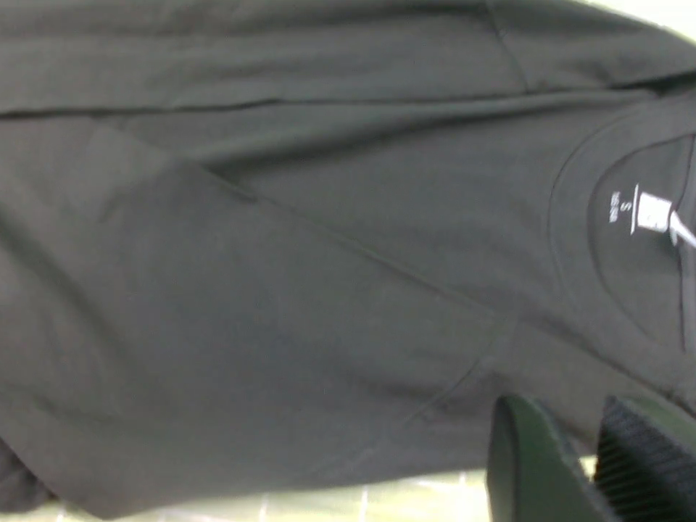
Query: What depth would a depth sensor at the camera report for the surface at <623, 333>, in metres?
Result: Roughly 0.368 metres.
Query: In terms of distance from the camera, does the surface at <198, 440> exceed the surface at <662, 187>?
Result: No.
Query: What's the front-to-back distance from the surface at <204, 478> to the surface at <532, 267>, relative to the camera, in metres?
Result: Roughly 0.052 metres.
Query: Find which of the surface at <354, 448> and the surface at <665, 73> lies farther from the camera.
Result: The surface at <665, 73>.
